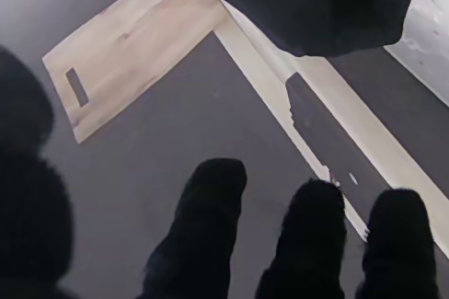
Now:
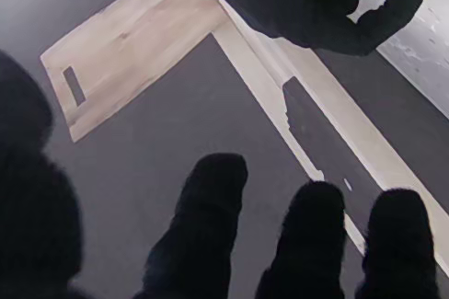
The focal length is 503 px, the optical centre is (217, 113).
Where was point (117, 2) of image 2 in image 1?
[117, 2]
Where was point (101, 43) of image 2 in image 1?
[103, 44]
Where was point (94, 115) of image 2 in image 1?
[97, 116]
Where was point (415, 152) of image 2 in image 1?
[420, 144]
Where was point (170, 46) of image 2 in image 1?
[172, 45]
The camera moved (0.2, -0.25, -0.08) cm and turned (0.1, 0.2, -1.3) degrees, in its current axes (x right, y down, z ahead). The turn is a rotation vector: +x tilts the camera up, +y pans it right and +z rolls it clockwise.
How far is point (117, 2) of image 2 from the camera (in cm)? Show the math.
Match in image 1: (117, 2)
Lens distortion: small
Without the rotation = (117, 2) rotated by (-0.1, -0.2, 1.3) degrees = (118, 1)
Shift in x = 118 − 117 = 1 px, too small to triangulate
Estimated depth ≈ 86.4 cm
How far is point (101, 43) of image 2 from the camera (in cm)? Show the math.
Match in image 1: (103, 44)
Lens distortion: small
Without the rotation = (103, 44) rotated by (-0.1, -0.2, 1.3) degrees = (103, 42)
Shift in x = 103 − 101 = 2 px, too small to triangulate
Estimated depth ≈ 83.7 cm
